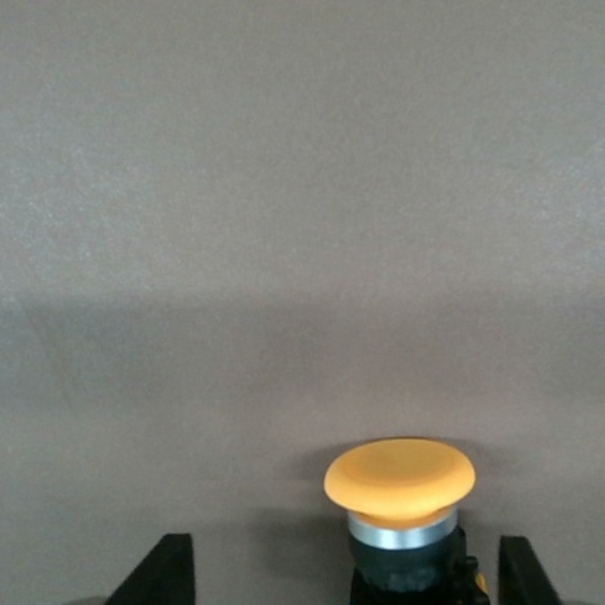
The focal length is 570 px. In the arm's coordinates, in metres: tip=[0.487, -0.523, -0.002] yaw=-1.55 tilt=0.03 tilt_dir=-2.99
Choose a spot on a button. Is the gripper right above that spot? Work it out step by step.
Button: at (403, 550)
Where the gripper would land: (345, 572)
Offset right in the picture ≈ 0.016 m
Offset up in the picture ≈ 0.017 m
Picture right, in the arm's axes = (cos(yaw), sin(yaw)) = (cos(-1.55), sin(-1.55)) = (0.021, -1.000)
Picture up, in the arm's axes = (-sin(yaw), cos(yaw)) = (1.000, 0.021)
Move = offset right × picture right + offset up × picture up = 0.016 × (0.021, -1.000) + 0.017 × (1.000, 0.021) = (0.017, -0.016) m
Goal = tip + move = (0.487, -0.523) + (0.017, -0.016) = (0.504, -0.539) m
Distance to move = √(0.017² + (-0.016)²) = 0.023 m
Lined up (within 0.02 m)? 0.023 ≥ 0.02, so no
